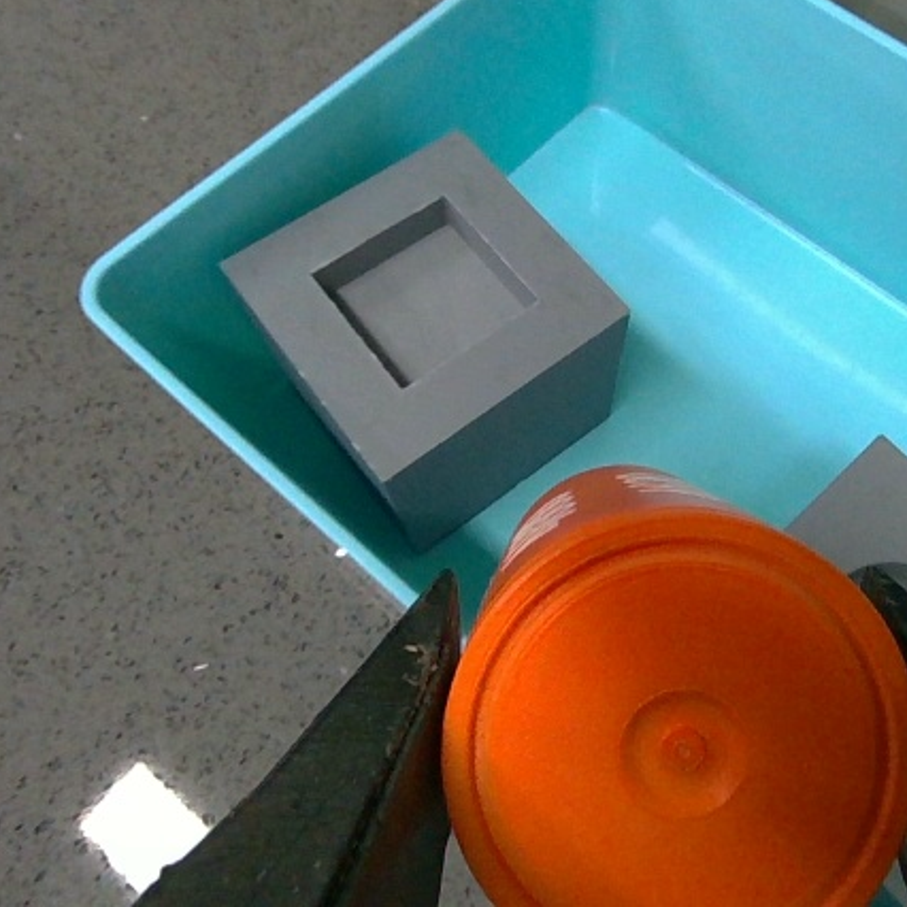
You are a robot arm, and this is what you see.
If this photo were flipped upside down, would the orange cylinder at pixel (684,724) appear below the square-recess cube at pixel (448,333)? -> no
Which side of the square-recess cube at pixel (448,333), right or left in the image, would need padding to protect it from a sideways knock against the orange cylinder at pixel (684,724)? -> right
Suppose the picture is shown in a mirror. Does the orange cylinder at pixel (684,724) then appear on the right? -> no
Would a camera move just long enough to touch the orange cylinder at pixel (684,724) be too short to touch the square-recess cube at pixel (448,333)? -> yes
